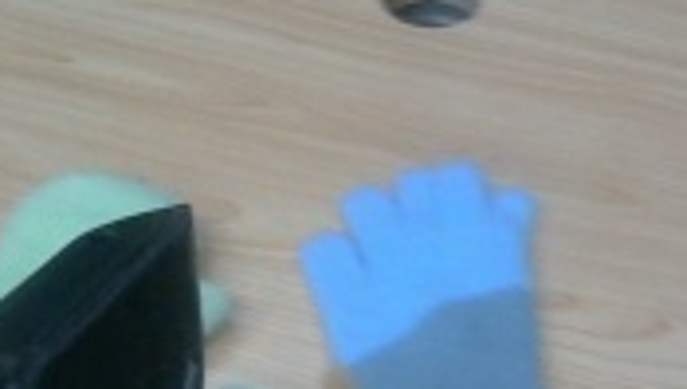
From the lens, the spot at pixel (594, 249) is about 12.4 inches away.
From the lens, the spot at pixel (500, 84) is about 15.2 inches away.
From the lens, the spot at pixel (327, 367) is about 11.3 inches away.
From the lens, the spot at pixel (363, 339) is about 11.2 inches away.
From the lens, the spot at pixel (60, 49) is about 16.5 inches away.
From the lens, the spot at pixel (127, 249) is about 3.3 inches away.
